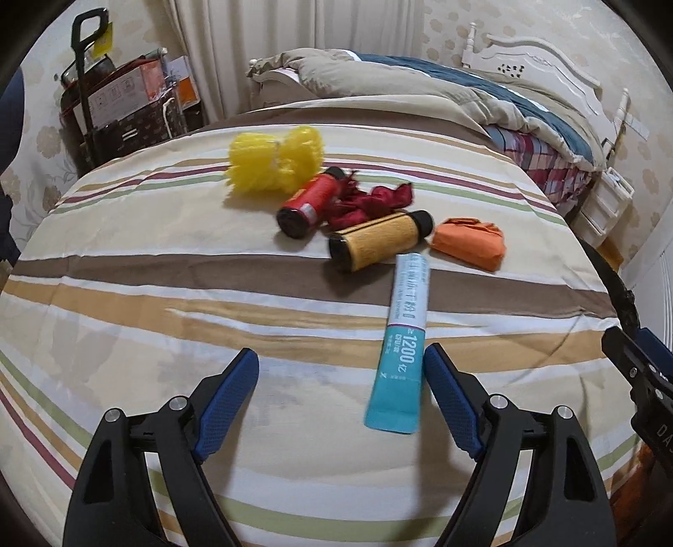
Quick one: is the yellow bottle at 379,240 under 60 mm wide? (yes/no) yes
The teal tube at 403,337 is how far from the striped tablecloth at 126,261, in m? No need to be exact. 0.21 m
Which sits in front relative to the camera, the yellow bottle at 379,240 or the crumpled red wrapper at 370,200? the yellow bottle
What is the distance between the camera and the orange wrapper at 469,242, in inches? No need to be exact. 6 in
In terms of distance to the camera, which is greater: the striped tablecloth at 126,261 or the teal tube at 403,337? the striped tablecloth
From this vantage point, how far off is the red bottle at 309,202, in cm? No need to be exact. 16 cm
